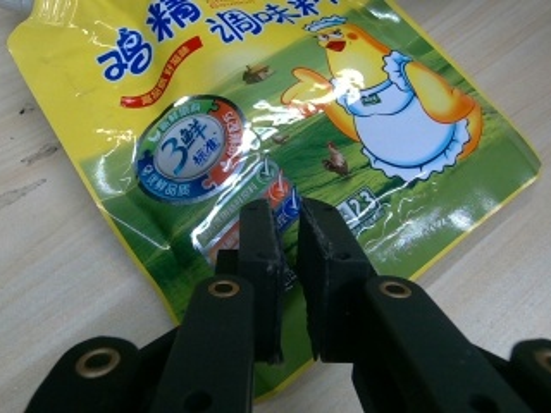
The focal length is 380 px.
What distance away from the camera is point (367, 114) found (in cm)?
13.2

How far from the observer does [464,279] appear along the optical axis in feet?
0.444

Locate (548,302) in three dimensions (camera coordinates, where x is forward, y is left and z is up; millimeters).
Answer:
(135, -94, -33)

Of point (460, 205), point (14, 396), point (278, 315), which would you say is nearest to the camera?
point (278, 315)

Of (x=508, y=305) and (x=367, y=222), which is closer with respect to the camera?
(x=367, y=222)

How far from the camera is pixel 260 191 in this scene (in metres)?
0.104

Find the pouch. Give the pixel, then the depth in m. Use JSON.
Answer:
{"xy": [267, 110], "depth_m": 0.129}

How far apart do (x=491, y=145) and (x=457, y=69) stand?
34 mm

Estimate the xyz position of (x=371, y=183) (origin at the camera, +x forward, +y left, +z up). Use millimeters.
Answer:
(124, -31, 8)

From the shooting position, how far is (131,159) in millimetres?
116

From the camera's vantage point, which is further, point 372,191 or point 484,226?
point 484,226

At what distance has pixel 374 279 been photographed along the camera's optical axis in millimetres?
73

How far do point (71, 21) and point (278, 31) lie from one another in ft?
0.272

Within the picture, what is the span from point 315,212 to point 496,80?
0.140 m

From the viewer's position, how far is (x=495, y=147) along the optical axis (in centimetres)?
14.3

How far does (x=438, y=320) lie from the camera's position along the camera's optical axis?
6.2cm

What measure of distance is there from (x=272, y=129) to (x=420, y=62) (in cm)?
6.9

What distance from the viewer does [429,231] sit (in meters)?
0.127
